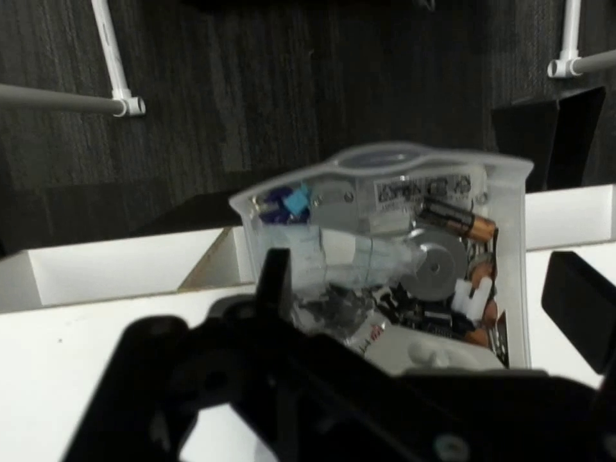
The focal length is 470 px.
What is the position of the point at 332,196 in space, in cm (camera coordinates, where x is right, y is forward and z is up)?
(1.4, 27.7, 2.0)

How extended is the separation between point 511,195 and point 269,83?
0.975 meters

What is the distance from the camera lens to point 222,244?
2.018ft

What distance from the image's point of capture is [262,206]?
0.929 feet

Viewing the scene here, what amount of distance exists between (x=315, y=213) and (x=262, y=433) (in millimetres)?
181

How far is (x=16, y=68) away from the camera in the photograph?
3.739ft

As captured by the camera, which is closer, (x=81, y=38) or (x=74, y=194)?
(x=81, y=38)

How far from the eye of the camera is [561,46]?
1.143m

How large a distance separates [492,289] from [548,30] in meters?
1.103

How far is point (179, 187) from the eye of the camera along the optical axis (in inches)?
47.21

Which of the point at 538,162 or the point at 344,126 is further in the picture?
the point at 344,126

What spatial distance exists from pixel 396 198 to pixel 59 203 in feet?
3.732

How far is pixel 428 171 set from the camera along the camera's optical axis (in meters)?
0.274

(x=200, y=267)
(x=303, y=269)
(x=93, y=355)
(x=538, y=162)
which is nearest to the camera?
(x=303, y=269)

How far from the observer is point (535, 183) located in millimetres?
1064

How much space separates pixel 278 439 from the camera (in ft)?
0.333

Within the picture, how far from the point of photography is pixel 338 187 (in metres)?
0.275

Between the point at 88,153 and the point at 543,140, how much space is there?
41.48 inches

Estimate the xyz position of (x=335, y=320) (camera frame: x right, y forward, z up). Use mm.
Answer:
(17, 295, -56)

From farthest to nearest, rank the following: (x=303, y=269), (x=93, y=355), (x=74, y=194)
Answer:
(x=74, y=194)
(x=93, y=355)
(x=303, y=269)

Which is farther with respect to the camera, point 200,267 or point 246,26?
point 246,26

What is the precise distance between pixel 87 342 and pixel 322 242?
10.81 inches

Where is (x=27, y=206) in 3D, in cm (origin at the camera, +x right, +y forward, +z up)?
(-69.2, 120.3, 6.1)
